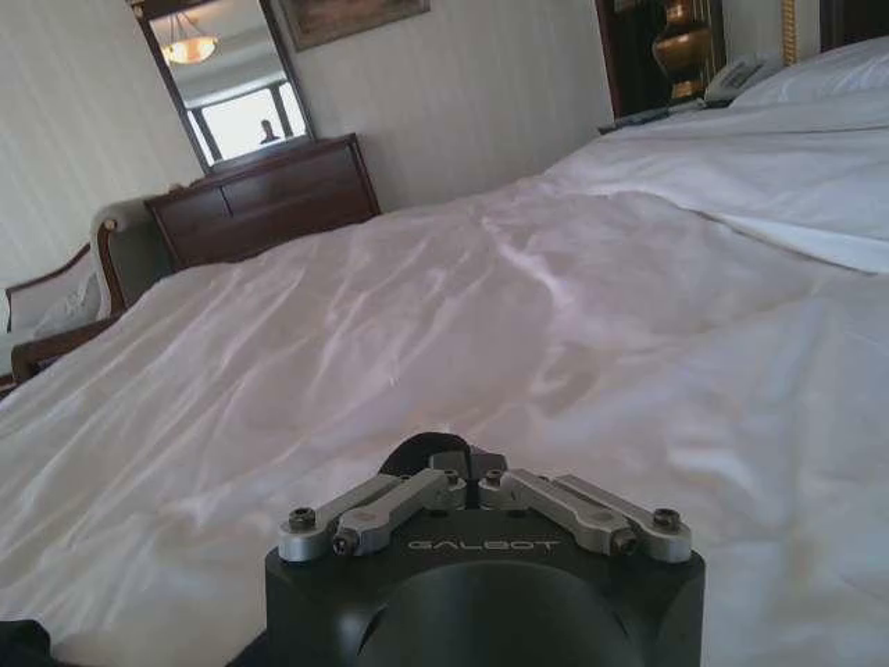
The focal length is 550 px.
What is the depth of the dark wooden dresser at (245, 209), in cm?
288.3
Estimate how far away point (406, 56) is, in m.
3.107
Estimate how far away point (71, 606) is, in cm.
32.8
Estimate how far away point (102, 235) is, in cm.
256.4
